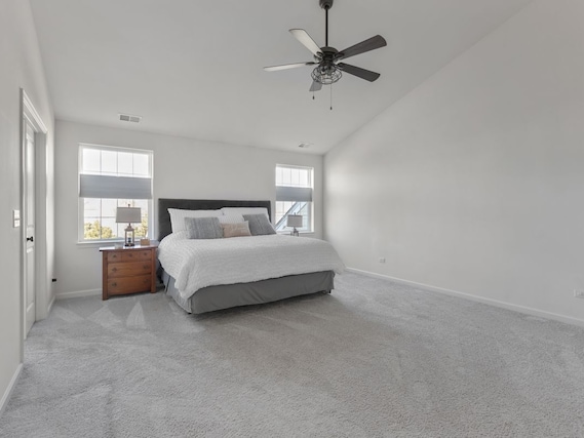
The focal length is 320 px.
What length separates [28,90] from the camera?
2692 mm

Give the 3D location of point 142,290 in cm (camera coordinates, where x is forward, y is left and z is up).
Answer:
(453, 209, -101)

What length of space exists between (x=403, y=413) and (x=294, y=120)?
4408mm

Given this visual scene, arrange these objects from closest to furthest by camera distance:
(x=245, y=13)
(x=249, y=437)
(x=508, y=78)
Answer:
(x=249, y=437)
(x=245, y=13)
(x=508, y=78)

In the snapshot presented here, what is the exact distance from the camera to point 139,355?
267 centimetres

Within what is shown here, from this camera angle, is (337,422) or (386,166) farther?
(386,166)

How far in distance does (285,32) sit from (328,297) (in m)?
3.26

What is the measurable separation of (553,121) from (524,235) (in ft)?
4.31

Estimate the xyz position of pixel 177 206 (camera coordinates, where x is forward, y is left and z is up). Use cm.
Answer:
(516, 183, 20)

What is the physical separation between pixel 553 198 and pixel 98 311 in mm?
5368

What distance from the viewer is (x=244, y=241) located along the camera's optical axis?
4.26 metres

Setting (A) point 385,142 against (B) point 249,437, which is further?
(A) point 385,142

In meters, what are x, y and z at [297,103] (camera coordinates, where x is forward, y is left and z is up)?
(4.74, -0.08, 1.74)

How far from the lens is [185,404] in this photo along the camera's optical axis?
200 centimetres

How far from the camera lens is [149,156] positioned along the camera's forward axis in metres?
5.11

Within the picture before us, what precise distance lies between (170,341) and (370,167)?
4218mm

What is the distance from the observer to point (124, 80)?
379 cm

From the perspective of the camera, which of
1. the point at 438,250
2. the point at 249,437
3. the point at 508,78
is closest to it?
the point at 249,437

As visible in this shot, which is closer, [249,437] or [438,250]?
[249,437]

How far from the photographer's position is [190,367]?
8.07 feet

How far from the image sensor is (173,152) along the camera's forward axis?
5.22m

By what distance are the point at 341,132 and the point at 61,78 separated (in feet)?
13.7

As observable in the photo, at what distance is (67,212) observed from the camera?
4.46 m
